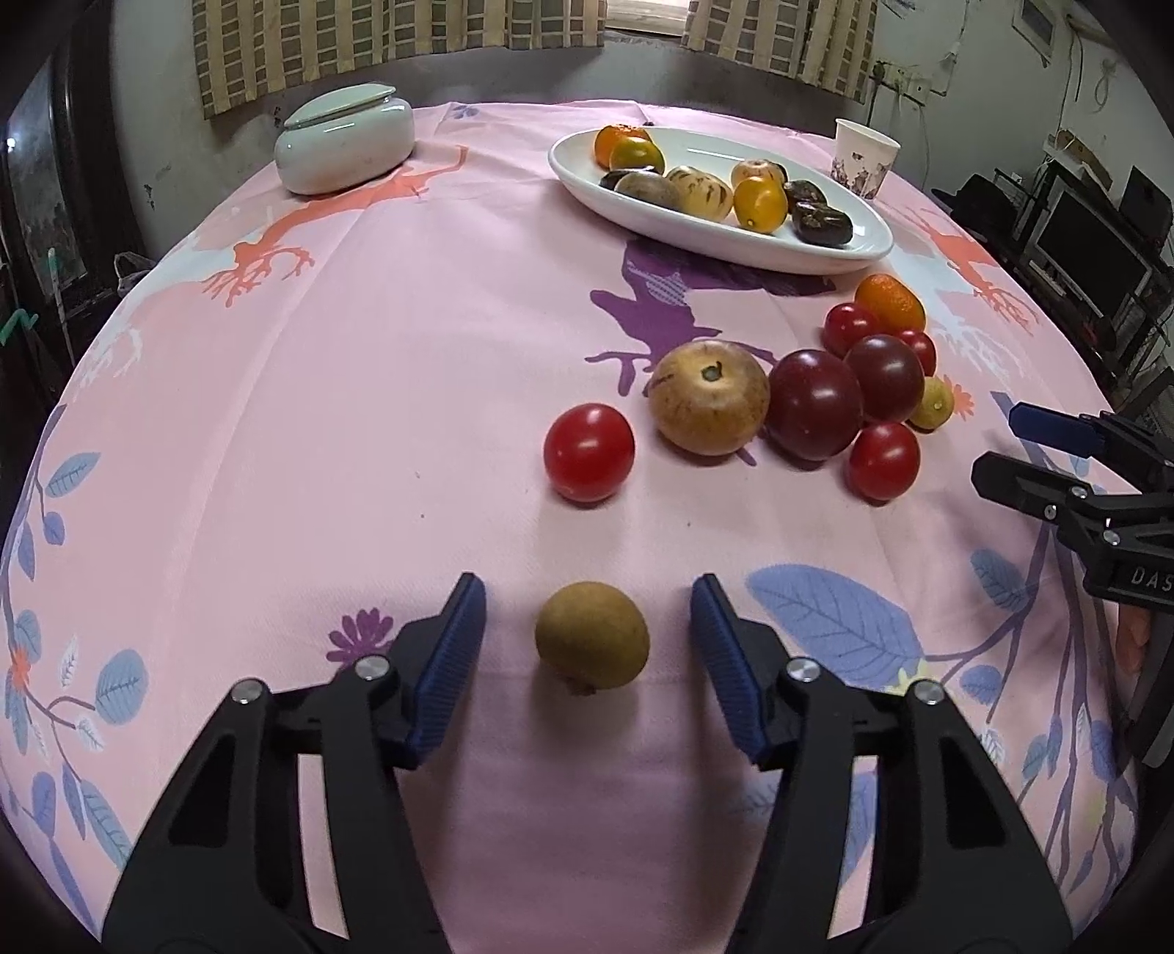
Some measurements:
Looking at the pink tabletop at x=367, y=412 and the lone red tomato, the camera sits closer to the lone red tomato.
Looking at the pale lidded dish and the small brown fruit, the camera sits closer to the small brown fruit.
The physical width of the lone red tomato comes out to 2.7 cm.
